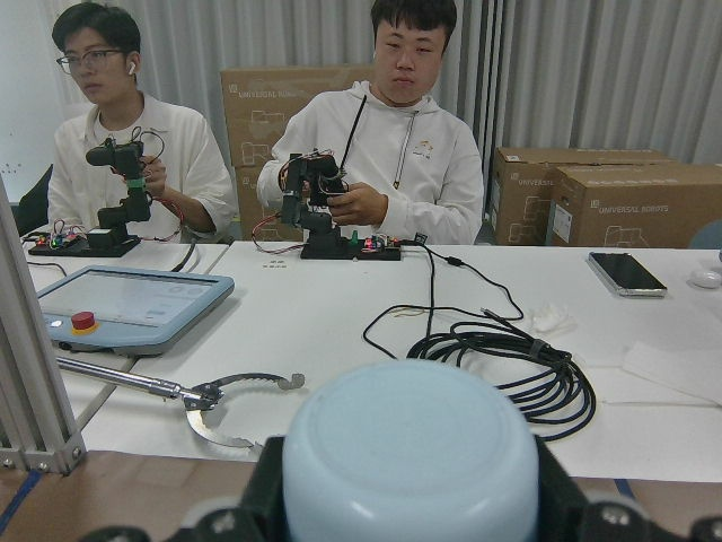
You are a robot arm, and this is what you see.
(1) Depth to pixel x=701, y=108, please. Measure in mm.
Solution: Close to 3017 millimetres.
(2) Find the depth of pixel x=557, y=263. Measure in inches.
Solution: It's about 39.2 inches away.
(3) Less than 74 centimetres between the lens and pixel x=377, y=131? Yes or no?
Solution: no
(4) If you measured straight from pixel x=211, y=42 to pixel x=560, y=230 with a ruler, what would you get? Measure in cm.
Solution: It's about 219.2 centimetres.
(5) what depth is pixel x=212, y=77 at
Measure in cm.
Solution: About 306.6 centimetres.
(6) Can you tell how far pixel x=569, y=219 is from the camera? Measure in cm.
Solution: 256.5 centimetres, roughly.
